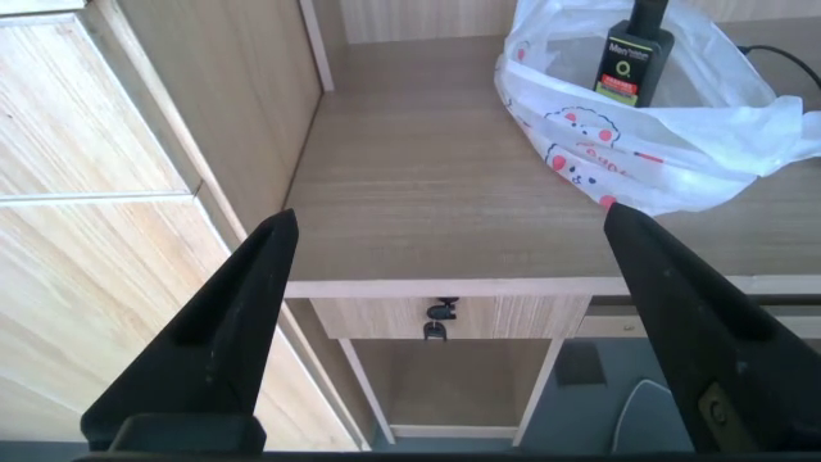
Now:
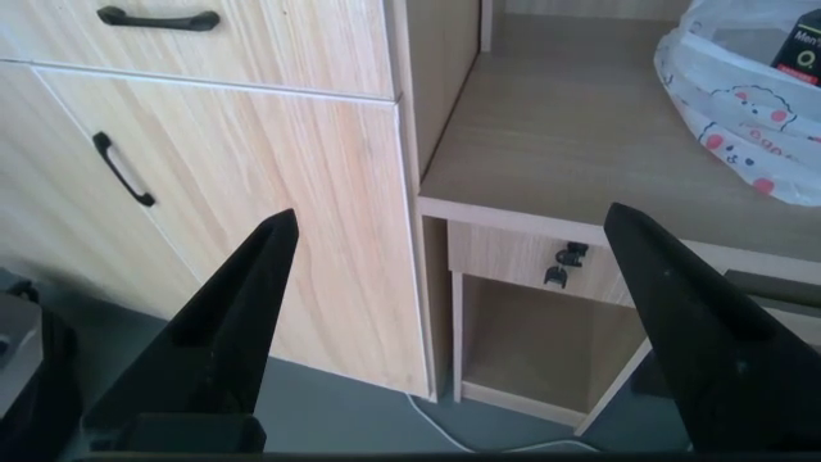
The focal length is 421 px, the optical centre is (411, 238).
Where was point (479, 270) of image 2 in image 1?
[360, 334]
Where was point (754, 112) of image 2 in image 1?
[584, 133]
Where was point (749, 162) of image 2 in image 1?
[592, 181]
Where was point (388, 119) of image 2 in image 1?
[193, 213]
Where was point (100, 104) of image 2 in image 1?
out of view
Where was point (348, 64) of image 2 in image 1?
[119, 163]
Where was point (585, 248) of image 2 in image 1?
[456, 300]
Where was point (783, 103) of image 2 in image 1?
[607, 121]
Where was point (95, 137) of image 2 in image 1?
out of view
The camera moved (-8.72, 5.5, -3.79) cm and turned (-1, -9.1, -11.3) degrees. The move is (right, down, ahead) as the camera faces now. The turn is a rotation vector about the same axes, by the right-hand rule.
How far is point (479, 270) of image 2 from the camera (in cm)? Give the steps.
Match in image 1: (360, 334)
Lens distortion: small
Without the rotation = (360, 334) rotated by (1, 9.1, 11.3) degrees = (410, 320)
Disparity in x = 410 - 479 = -69 px
Pixels from centre = 410 - 411 = -1 px
Depth = (focal length * move right - pixels from centre * move ahead) / disparity = (421 * (-8.72) - (-1) * (-3.79)) / (-69) = (-3671.12 - 3.79) / (-69) = -3674.91 / (-69) = 53.3 cm
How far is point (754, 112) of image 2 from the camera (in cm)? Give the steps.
Match in image 1: (584, 133)
Lens distortion: small
Without the rotation = (584, 133) rotated by (1, 9.1, 11.3) degrees = (689, 162)
Disparity in x = 689 - 754 = -65 px
Pixels from centre = 689 - 411 = 278 px
Depth = (focal length * move right - pixels from centre * move ahead) / disparity = (421 * (-8.72) - 278 * (-3.79)) / (-65) = (-3671.12 - (-1053.62)) / (-65) = -2617.5 / (-65) = 40.3 cm
